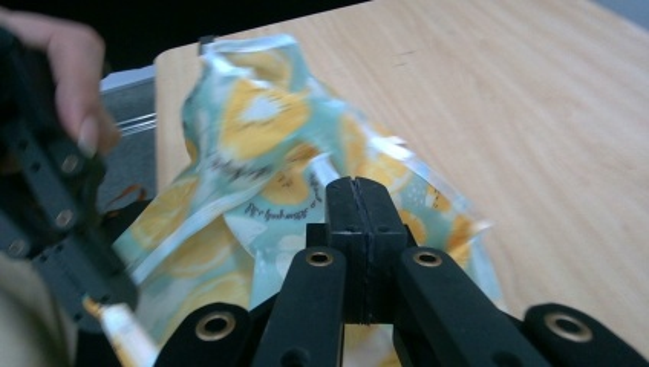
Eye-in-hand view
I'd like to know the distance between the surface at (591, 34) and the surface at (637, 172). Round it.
9 in.
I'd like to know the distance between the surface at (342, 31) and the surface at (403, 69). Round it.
5 in.
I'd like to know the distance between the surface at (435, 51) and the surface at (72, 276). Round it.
17 in.
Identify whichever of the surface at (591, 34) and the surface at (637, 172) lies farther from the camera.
The surface at (591, 34).
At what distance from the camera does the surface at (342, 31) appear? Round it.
18 in.
